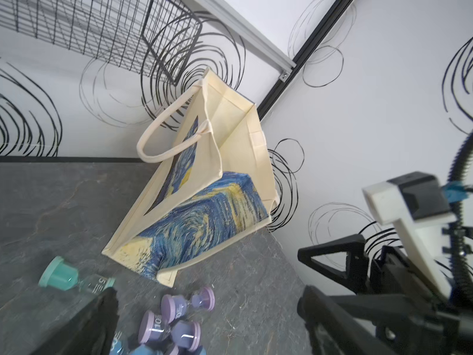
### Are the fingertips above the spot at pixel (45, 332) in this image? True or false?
True.

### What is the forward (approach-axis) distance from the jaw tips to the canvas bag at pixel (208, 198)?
Roughly 21.5 cm.

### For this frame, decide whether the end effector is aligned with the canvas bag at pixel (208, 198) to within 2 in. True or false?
False.

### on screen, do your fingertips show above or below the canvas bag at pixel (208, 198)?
Below.

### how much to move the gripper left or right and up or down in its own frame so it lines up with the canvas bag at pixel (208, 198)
Left: 0.2 cm and down: 8.6 cm.

